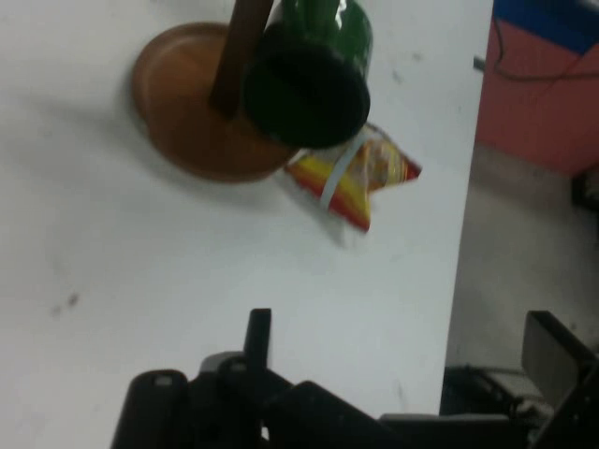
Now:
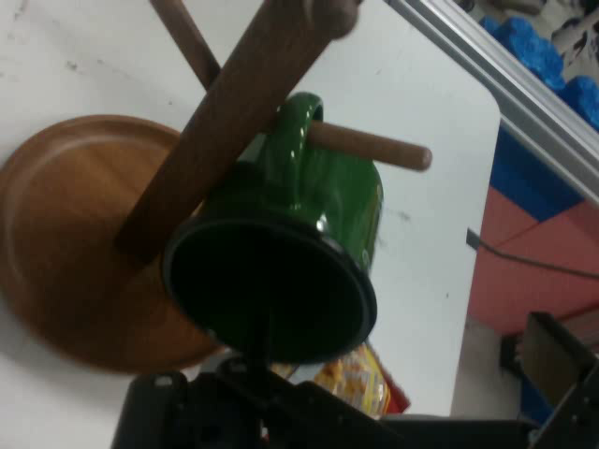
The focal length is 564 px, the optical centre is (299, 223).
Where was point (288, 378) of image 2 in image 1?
[335, 165]
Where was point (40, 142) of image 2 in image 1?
[149, 50]
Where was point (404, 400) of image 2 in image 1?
[417, 169]
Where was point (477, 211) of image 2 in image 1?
[481, 43]
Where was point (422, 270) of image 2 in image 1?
[436, 95]
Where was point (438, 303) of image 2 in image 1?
[451, 116]
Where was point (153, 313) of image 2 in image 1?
[243, 144]
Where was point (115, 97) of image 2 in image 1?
[186, 12]
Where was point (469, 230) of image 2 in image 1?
[475, 57]
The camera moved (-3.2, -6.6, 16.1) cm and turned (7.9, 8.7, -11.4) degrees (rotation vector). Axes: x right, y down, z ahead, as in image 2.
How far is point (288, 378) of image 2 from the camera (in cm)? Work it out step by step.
Match in image 1: (335, 165)
Lens distortion: small
Without the rotation = (335, 165) rotated by (-7.9, -8.7, 11.4) degrees = (253, 242)
Parallax in y = 242 - 378 = -136 px
Pixels from centre = 242 - 223 = 19 px
Depth = (focal length * move down - pixels from centre * move ahead) / parallax = (564 * (-6.6) - 19 * 16.1) / (-136) = (-3722.4 - 305.9) / (-136) = -4028.3 / (-136) = 29.6 cm
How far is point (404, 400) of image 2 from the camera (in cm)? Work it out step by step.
Match in image 1: (417, 169)
Lens distortion: small
Without the rotation = (417, 169) rotated by (-7.9, -8.7, 11.4) degrees = (331, 262)
Parallax in y = 262 - 400 = -138 px
Pixels from centre = 262 - 223 = 39 px
Depth = (focal length * move down - pixels from centre * move ahead) / parallax = (564 * (-6.6) - 39 * 16.1) / (-138) = (-3722.4 - 627.9) / (-138) = -4350.3 / (-138) = 31.5 cm
